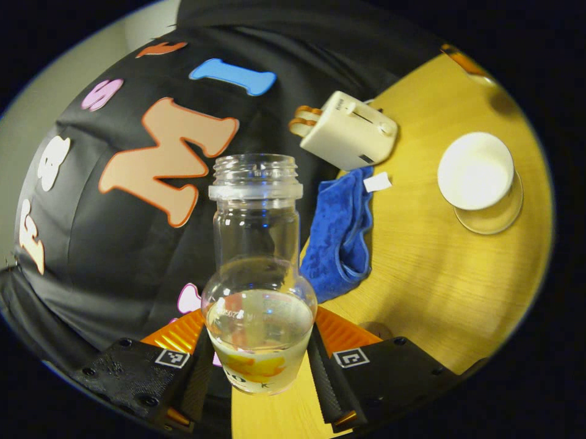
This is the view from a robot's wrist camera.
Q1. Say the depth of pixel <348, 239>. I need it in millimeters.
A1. 366

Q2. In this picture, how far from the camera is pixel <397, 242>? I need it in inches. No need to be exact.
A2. 12

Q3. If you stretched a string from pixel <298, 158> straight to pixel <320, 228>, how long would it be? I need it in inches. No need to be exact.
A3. 13

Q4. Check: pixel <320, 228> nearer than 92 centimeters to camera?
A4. yes

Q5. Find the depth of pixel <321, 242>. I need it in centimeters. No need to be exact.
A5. 43

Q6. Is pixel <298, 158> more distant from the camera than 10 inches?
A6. yes

